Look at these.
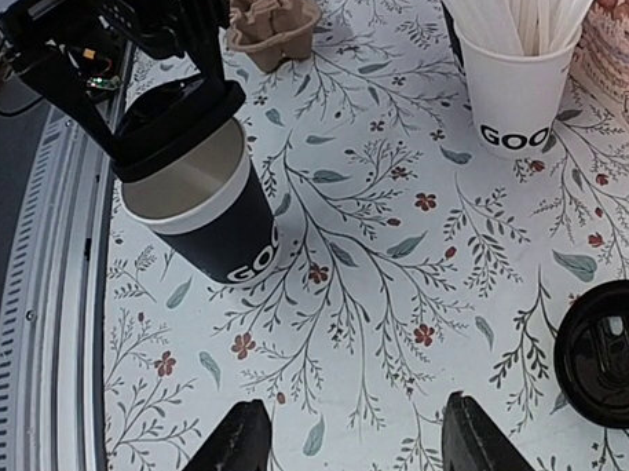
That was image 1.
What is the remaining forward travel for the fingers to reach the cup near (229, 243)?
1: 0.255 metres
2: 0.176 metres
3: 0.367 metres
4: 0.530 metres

2

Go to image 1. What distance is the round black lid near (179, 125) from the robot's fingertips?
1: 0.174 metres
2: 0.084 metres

1

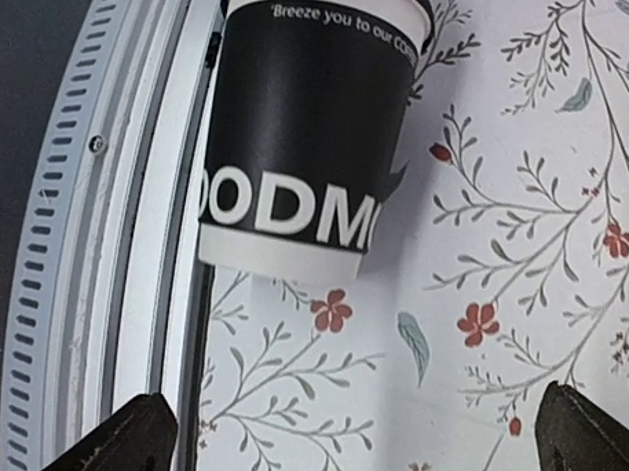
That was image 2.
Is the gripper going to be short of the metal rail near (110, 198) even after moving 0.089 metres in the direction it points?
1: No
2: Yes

2

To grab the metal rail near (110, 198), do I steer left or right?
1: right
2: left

2

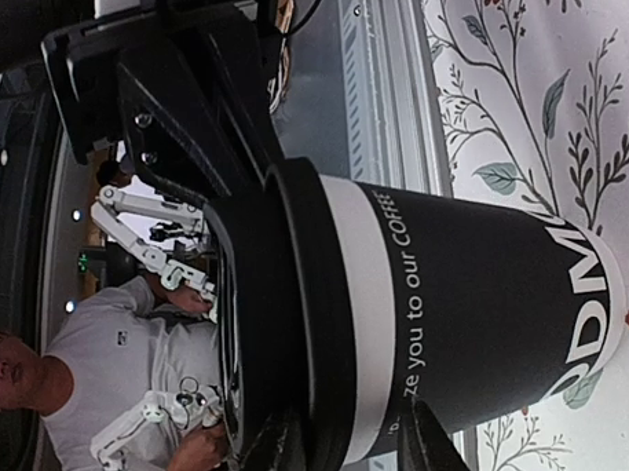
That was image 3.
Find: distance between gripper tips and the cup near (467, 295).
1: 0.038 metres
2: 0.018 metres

1

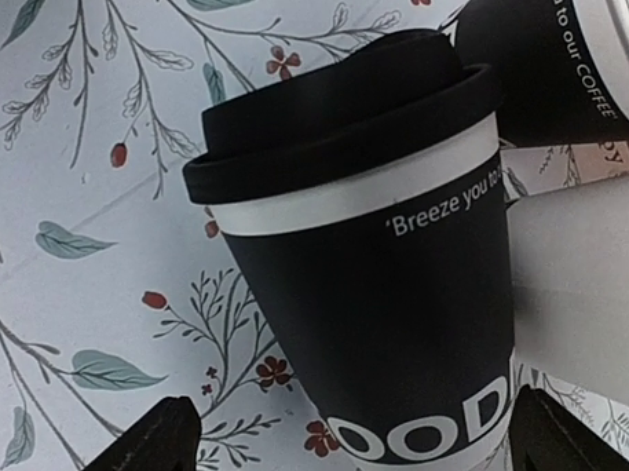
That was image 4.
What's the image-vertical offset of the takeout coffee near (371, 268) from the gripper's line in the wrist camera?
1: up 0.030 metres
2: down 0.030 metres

1

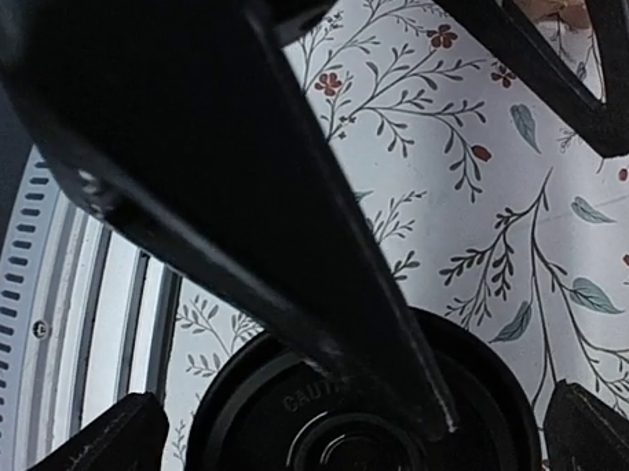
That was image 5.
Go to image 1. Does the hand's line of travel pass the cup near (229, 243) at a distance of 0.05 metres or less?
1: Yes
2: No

2

